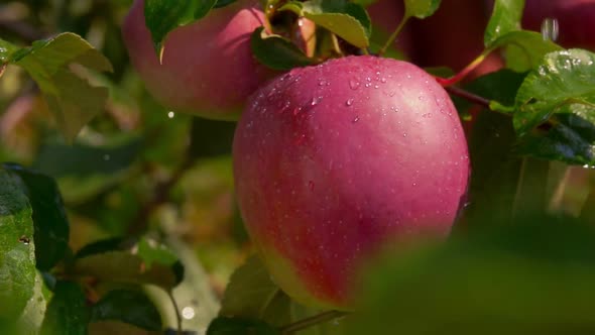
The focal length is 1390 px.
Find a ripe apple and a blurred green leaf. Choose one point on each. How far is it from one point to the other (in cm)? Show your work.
Ripe apple: at (346, 170), depth ~ 43.2 cm
Blurred green leaf: at (129, 263), depth ~ 53.5 cm
Difference in the image plane ~ 8.7 cm
Depth difference = 53.5 - 43.2 = 10.3 cm
Straight-line distance = sqrt(difference in the image plane**2 + depth difference**2) = sqrt(8.7**2 + 10.3**2) = 13.5 cm
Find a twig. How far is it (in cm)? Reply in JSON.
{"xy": [468, 96], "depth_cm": 49.7}
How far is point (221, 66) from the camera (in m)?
0.491
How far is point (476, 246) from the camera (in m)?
0.279
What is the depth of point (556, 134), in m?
0.465
